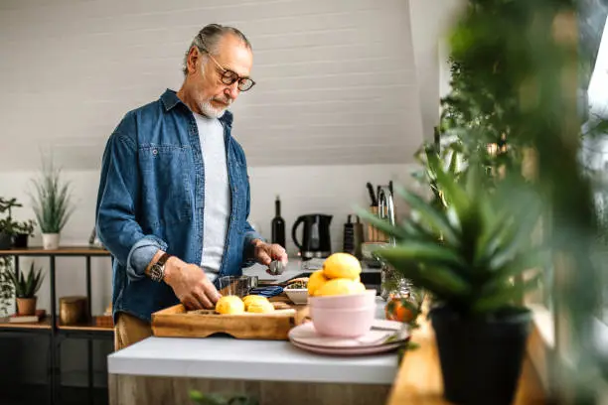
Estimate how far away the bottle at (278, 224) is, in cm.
464.1
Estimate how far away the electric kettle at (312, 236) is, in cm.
444.9
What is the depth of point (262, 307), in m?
1.585
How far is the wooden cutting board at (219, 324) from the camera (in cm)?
152.4
